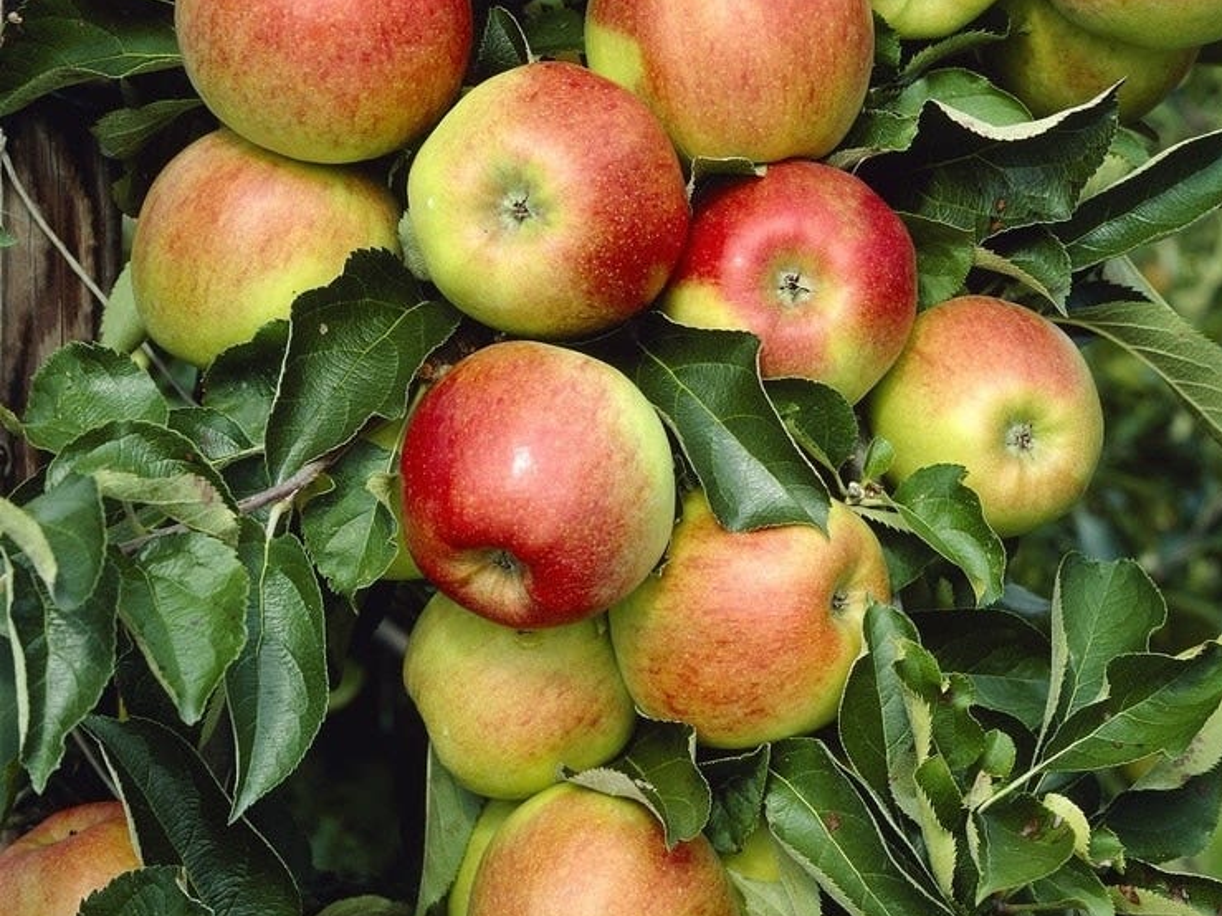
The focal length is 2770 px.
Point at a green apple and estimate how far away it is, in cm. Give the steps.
Pixel: (751, 625)
Edge pixels: (632, 690), (882, 554)
Apparent size = √((882 - 632)² + (690 - 554)²) = 285 px
Actual size ≈ 7.3 cm
Depth = focal length × actual size / apparent size = 2770 × 7.3 / 285 = 71.0 cm
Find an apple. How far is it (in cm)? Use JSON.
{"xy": [324, 17], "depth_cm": 70.6}
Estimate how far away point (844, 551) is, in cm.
71.4
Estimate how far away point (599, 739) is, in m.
0.740
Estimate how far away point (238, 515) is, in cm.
67.1
